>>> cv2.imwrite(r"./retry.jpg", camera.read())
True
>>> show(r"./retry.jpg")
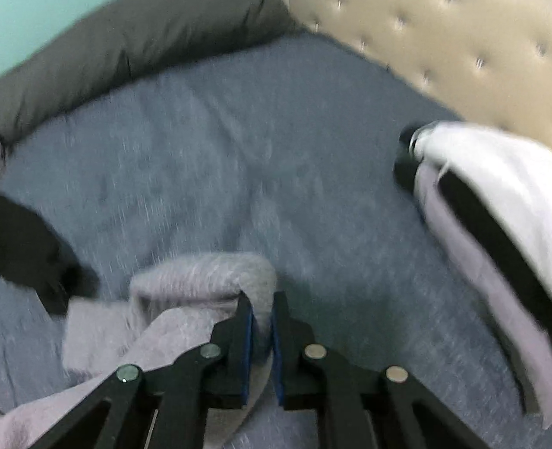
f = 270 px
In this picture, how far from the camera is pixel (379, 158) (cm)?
Roughly 38.3 centimeters.
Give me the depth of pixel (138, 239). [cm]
Roughly 30.3 centimeters.
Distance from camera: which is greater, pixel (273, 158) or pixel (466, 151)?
Pixel (273, 158).
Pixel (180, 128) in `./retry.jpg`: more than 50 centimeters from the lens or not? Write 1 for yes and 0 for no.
0
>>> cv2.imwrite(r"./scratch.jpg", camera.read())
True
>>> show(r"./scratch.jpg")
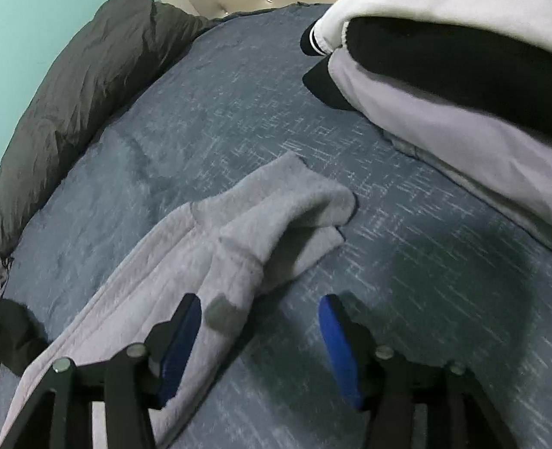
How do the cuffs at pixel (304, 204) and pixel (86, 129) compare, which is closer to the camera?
The cuffs at pixel (304, 204).
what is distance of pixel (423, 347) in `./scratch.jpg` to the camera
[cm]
Roughly 7.4 centimeters.
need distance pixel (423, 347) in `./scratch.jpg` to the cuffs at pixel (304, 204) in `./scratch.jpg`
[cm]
Roughly 7.6 centimeters.
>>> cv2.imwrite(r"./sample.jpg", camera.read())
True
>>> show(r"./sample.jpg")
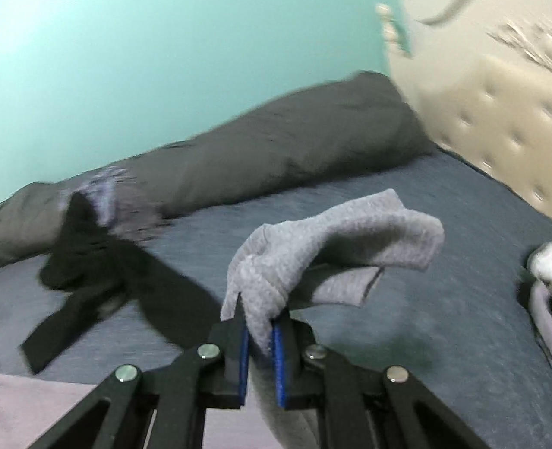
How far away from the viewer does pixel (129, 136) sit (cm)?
Roughly 86.7 centimeters.
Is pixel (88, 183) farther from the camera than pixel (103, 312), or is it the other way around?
Pixel (88, 183).
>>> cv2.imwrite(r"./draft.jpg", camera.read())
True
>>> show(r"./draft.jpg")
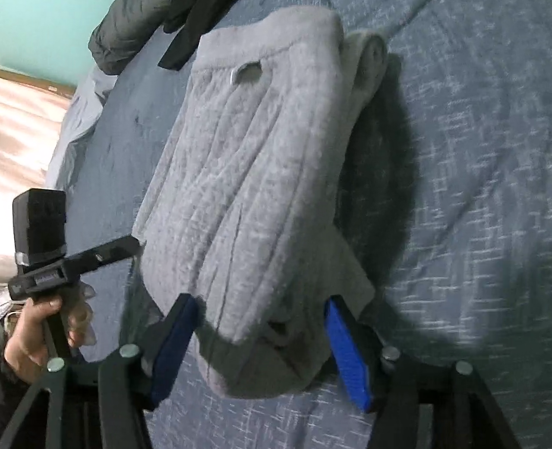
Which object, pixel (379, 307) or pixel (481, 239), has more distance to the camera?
Pixel (379, 307).
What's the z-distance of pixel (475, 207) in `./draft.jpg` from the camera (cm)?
Roughly 11.7 centimeters.
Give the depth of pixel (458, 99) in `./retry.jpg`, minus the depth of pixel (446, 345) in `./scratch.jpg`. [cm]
32.7 centimeters.
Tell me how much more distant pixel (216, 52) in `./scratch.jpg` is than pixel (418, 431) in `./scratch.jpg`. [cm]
Roughly 28.3 centimeters.
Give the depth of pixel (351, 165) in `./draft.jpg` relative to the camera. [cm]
Roughly 17.6 centimeters.
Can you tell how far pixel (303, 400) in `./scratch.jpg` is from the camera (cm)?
Roughly 8.4 centimeters.
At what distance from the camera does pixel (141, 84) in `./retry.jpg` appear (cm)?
Roughly 52.7 centimeters.
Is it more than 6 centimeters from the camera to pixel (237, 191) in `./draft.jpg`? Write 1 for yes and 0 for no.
1
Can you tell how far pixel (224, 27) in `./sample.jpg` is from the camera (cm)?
Roughly 73.5 centimeters.
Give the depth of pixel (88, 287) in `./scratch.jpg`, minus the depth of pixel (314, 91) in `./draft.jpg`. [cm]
8.8 centimeters.
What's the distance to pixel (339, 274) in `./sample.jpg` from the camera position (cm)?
Roughly 12.2 centimeters.
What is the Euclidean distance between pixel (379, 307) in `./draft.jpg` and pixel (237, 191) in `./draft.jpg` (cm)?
Roughly 10.1 centimeters.
